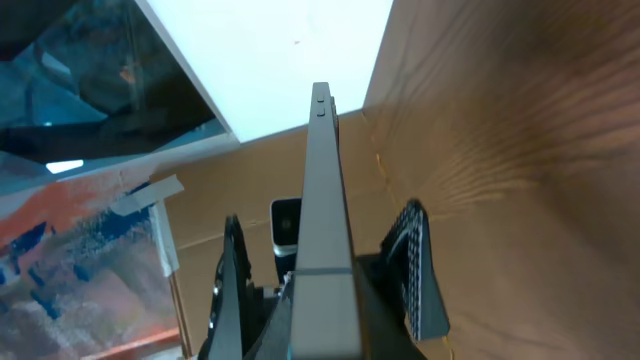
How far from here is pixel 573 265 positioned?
1.025 ft

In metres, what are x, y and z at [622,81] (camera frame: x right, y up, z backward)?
(0.211, 0.067, -0.223)

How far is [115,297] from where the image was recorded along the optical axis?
0.776 meters

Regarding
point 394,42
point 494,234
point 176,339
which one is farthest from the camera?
point 176,339

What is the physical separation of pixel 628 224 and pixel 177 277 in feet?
2.678

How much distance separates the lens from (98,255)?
2.602 ft

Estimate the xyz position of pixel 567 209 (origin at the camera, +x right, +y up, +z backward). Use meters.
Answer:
(0.234, -0.029, -0.300)

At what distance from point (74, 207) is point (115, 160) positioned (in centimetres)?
15.2

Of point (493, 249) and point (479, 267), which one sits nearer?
point (493, 249)

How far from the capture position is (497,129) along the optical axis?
0.365m

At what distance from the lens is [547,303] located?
36.7 centimetres

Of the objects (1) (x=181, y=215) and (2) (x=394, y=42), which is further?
(1) (x=181, y=215)

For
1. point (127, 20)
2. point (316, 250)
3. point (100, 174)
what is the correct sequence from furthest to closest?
1. point (100, 174)
2. point (127, 20)
3. point (316, 250)

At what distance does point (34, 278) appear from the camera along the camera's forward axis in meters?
0.778

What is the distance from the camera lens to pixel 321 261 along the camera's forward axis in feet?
0.246

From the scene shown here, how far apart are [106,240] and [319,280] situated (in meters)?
0.908

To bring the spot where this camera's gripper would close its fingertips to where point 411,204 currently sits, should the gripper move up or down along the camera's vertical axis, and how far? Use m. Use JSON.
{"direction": "up", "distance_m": 0.022}

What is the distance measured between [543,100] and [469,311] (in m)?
0.432

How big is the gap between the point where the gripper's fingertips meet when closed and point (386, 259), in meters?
0.127

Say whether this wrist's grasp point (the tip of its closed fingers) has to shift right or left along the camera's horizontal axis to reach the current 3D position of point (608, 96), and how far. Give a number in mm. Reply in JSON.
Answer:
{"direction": "right", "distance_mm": 213}

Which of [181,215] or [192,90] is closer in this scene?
[192,90]

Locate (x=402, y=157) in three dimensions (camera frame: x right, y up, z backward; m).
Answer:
(0.183, 0.045, -0.693)

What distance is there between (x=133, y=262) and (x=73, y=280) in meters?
0.148

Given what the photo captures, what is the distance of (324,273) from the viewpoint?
7.2 cm

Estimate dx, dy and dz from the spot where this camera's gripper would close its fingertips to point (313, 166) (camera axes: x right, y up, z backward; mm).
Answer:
(-1, 39, -13)

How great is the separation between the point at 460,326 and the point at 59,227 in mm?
963

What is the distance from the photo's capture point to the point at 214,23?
47.7 cm
